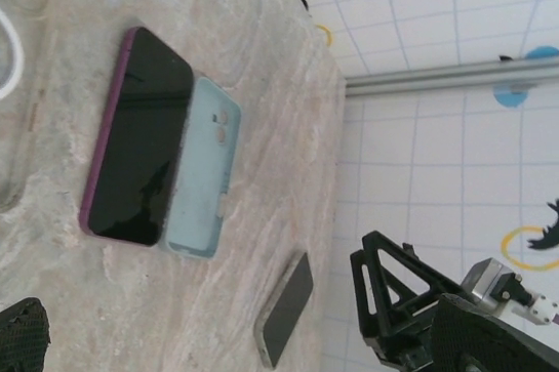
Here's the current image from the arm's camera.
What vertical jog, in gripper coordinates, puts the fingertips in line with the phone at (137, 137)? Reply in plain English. The TCP, moving up or down in gripper coordinates to center on the phone at (137, 137), needs to go 2.8 centimeters down.
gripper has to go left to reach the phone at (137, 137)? yes
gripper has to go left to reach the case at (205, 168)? yes
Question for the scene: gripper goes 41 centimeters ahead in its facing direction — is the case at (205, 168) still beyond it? no
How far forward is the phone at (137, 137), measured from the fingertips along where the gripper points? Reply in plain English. In the gripper's forward direction, the gap from the tips to the phone at (137, 137) measures 18.9 centimeters.
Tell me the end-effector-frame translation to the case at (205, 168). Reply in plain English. The TCP reaches the case at (205, 168) after a tool-frame translation of 2.7 centimeters left, 8.2 centimeters down and 25.3 centimeters forward.
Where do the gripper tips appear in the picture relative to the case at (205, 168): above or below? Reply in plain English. The gripper tips appear below the case at (205, 168) in the picture.
